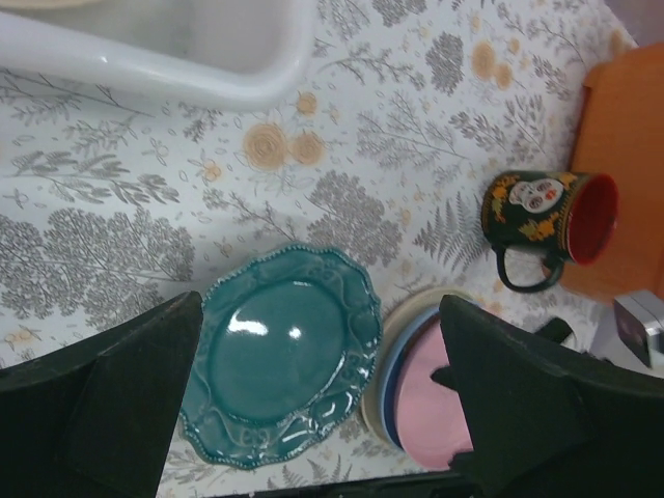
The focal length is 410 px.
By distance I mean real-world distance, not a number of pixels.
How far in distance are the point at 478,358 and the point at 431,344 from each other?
0.35 m

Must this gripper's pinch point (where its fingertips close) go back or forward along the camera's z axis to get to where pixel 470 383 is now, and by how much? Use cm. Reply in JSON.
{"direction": "back", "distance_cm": 2.9}

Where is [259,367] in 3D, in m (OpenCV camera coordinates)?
(-0.055, 0.099, 0.350)

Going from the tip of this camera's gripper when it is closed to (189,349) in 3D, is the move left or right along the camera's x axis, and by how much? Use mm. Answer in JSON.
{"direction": "left", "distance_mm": 44}

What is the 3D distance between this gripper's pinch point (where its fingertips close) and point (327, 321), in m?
0.23

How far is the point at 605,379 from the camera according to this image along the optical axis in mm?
72

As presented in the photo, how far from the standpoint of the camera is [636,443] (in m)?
0.06

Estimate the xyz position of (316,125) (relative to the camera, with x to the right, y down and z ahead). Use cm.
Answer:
(-0.6, -11.7, 37.1)

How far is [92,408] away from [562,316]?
74.9 centimetres

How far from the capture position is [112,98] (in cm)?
28.5

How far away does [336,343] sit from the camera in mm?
392

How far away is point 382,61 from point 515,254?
1.096 ft

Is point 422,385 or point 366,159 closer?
point 366,159

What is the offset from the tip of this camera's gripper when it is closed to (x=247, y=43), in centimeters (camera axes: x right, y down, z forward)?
(-4.3, -13.9, 8.4)

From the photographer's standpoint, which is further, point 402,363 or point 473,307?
point 402,363

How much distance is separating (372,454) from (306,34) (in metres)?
0.47

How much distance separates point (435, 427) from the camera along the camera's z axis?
494mm

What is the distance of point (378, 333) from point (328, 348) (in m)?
0.05

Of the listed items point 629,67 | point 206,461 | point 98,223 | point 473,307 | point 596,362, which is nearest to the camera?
point 596,362

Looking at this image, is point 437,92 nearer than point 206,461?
No

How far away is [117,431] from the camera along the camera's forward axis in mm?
90

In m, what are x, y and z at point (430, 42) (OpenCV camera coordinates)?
(0.110, -0.218, 0.418)

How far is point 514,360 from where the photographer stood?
92 millimetres

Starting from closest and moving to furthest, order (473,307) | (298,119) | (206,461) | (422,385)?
1. (473,307)
2. (206,461)
3. (298,119)
4. (422,385)

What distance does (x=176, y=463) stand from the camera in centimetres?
36.8

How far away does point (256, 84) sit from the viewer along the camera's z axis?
20.7 centimetres

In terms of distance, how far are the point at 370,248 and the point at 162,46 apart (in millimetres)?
262
